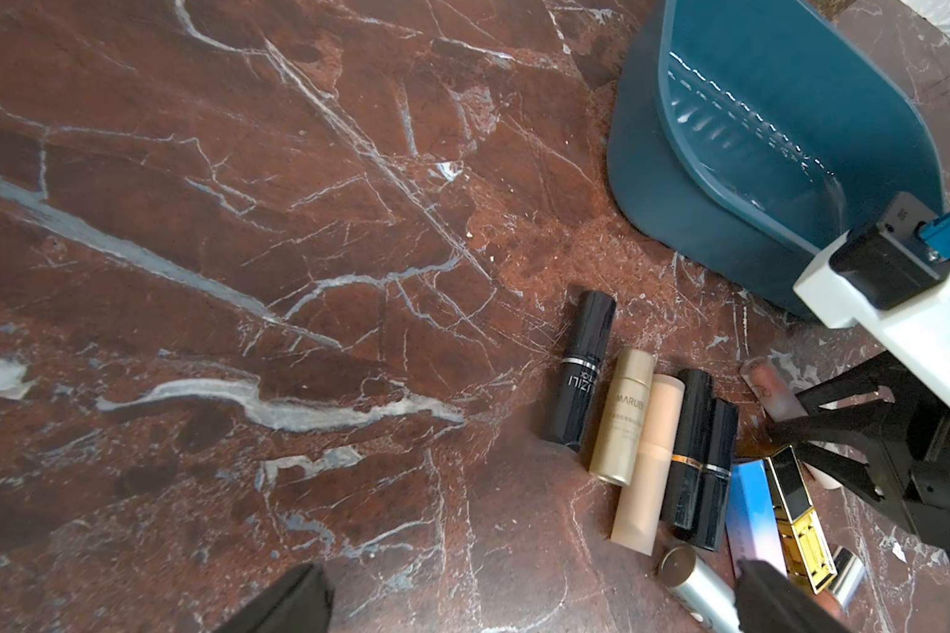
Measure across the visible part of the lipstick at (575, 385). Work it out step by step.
Physical size: about 7.5 cm
Endpoints: (561, 444), (600, 292)
Size in pixels = sqrt((600 - 561)^2 + (444 - 292)^2) = 157 px
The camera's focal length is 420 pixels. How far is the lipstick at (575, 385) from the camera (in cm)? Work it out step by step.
Distance = focal length * physical size / size in pixels = 420 * 7.5 / 157 = 20.1 cm
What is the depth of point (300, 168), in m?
0.183
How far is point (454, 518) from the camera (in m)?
0.181
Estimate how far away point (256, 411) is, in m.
0.159
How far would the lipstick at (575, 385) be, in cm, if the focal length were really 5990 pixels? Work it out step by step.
Distance = focal length * physical size / size in pixels = 5990 * 7.5 / 157 = 286.1 cm
